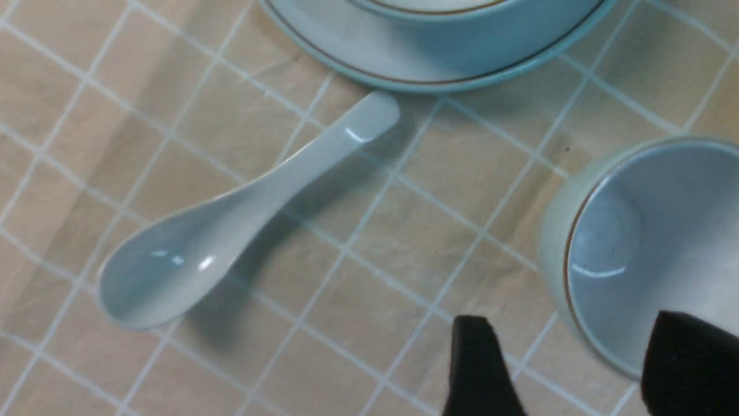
What depth would a depth sensor at the camera report for pixel (x=391, y=195)? Use inches.
Answer: about 9.3 in
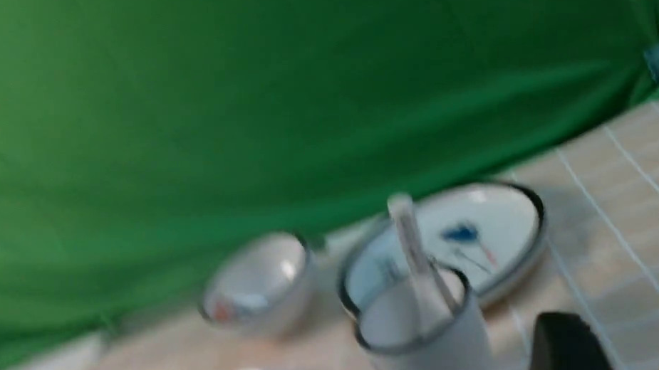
What depth would a depth sensor at the camera report for pixel (x=477, y=56)? Use inches.
Answer: about 25.0 in
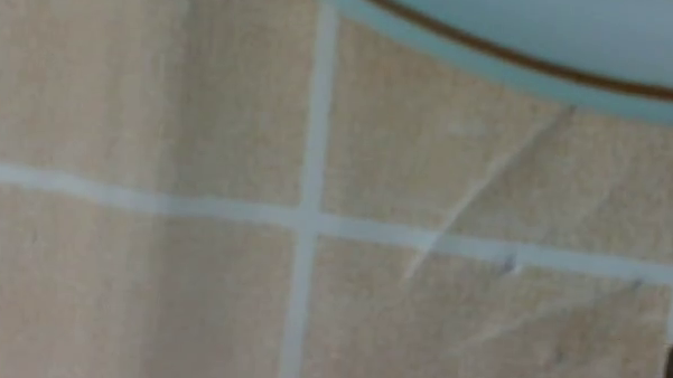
What depth would a depth sensor at the camera report for pixel (x=458, y=298)? Use inches.
Answer: about 4.9 in
